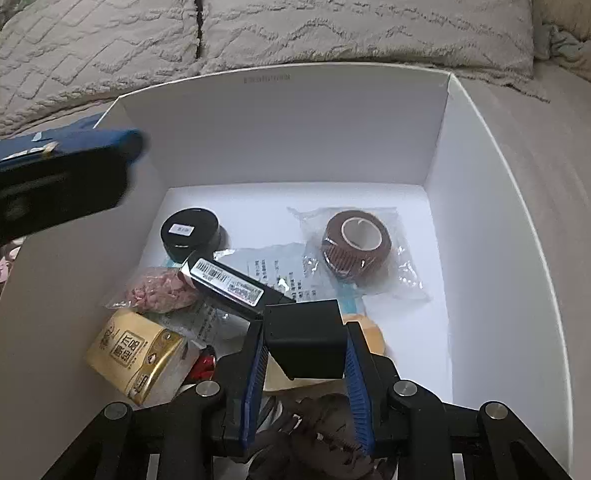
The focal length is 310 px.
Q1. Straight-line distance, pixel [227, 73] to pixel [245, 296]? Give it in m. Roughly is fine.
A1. 0.15m

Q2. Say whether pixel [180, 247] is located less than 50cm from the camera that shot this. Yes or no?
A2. yes

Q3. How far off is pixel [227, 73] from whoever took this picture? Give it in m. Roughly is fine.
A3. 0.19m

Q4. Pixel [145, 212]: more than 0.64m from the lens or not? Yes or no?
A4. no

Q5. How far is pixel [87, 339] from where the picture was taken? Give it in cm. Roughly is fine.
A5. 18cm

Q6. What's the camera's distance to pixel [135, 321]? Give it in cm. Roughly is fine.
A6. 18cm

